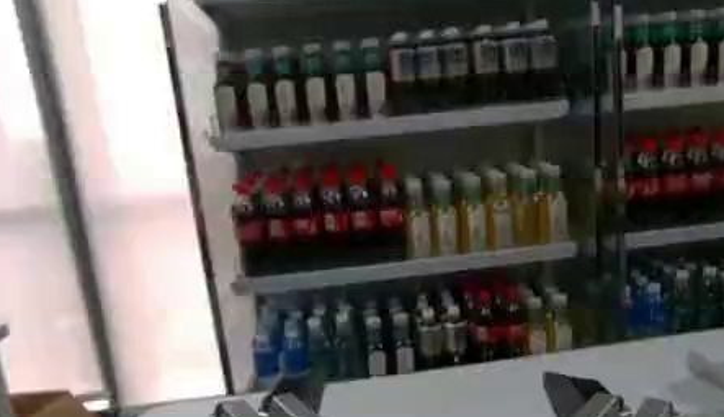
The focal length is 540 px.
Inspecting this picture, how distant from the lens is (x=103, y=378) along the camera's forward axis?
6.844 ft

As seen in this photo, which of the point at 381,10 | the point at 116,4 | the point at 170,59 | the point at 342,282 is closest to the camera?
the point at 170,59

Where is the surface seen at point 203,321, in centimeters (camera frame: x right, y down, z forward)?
(-61.0, 43.9, 210.7)

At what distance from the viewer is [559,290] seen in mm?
1473

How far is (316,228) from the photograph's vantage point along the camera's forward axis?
1.374 m

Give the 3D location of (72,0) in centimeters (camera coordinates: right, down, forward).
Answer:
(-96.4, -68.9, 193.3)

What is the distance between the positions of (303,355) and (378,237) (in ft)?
1.200

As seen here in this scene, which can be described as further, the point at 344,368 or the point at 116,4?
the point at 116,4

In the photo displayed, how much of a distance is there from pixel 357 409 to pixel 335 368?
907mm

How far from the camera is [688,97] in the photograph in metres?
1.354

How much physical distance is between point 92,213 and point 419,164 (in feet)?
3.987

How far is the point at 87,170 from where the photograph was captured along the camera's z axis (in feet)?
6.604

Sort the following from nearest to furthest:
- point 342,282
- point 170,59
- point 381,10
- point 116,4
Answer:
point 170,59
point 342,282
point 381,10
point 116,4

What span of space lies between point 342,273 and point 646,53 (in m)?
0.962

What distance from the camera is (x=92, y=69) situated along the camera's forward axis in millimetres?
1966

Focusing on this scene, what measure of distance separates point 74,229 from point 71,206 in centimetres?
8.2

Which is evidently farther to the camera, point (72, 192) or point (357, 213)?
point (72, 192)

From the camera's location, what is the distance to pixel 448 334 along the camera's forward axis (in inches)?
54.96

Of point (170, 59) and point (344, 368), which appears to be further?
point (344, 368)

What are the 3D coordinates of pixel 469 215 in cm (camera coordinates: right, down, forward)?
(27.8, 1.8, 137.4)

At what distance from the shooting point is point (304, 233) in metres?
1.375

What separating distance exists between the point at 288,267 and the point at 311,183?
0.222 metres

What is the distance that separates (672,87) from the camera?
1.384 m
